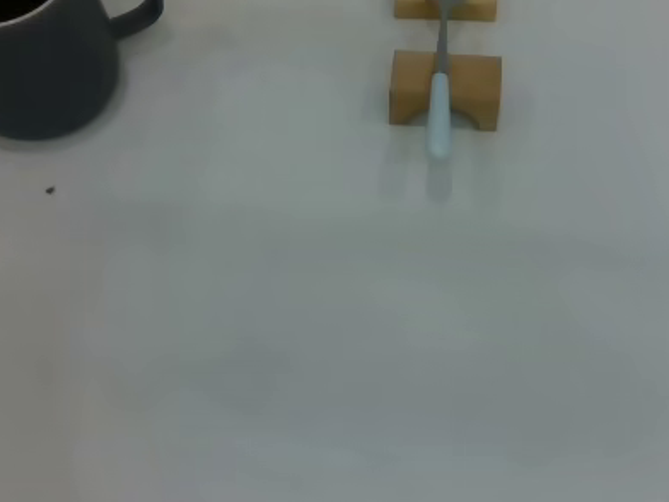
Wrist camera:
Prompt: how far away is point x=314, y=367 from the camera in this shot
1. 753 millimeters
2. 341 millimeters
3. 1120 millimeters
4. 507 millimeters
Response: 4.

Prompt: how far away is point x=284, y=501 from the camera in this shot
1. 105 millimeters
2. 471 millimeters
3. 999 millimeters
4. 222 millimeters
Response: 2.

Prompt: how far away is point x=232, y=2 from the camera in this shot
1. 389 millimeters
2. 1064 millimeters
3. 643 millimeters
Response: 3.

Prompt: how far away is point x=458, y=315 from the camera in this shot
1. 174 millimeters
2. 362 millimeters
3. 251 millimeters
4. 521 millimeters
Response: 4.

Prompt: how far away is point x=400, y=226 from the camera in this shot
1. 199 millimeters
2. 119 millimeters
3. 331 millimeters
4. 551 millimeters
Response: 4.

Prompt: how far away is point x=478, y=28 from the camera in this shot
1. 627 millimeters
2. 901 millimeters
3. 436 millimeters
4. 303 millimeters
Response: 1.

